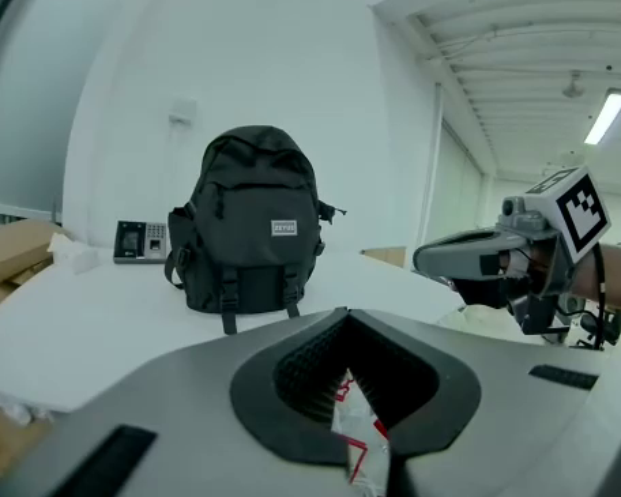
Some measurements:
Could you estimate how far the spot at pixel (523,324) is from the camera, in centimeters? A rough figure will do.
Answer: 14
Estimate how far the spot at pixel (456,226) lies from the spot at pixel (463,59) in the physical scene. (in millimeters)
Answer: 2716
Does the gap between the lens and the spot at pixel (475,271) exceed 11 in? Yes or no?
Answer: No
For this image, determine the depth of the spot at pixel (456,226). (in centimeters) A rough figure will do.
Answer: 307
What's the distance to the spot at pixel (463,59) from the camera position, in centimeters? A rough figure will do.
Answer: 112
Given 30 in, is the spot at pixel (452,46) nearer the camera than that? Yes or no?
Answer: No
